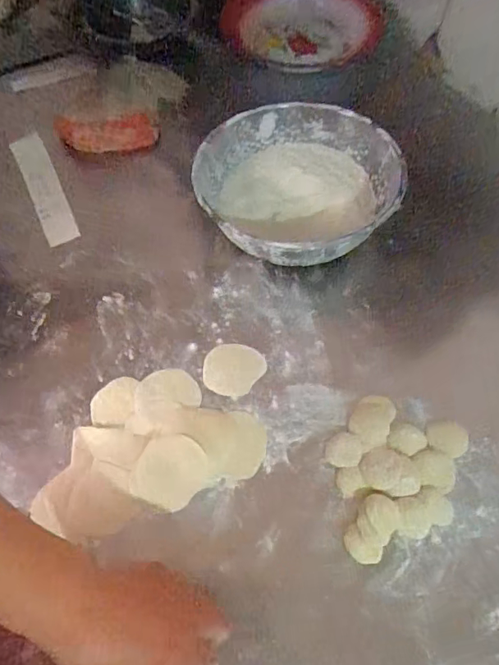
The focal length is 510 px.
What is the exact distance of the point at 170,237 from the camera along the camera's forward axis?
620 millimetres

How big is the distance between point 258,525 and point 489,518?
0.20 metres

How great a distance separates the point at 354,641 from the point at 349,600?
0.03 metres

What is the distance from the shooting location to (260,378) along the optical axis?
1.690 ft

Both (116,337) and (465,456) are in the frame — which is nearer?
(465,456)

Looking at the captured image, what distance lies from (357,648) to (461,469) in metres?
0.17

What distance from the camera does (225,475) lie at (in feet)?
1.53

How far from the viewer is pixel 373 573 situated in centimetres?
42.5

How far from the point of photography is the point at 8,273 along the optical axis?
58.1 centimetres

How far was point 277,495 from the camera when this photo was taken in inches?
18.10

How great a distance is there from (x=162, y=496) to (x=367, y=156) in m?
0.44

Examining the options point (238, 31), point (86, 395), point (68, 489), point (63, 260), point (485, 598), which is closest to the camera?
point (485, 598)

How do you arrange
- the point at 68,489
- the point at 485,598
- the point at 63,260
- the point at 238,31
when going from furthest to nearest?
the point at 238,31, the point at 63,260, the point at 68,489, the point at 485,598

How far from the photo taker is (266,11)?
797 mm

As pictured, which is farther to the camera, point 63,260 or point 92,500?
point 63,260

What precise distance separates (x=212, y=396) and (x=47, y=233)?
0.29 meters

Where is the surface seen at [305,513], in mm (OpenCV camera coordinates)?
(50, 162, 452)

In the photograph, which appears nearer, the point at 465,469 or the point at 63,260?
the point at 465,469

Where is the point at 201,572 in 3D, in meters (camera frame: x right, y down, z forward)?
(-0.041, 0.206, 0.435)

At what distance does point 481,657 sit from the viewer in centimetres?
39.3

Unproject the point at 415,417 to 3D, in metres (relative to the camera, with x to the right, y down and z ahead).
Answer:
(0.158, 0.081, 0.482)

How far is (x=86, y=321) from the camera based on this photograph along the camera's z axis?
21.56 inches

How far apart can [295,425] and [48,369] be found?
0.26m
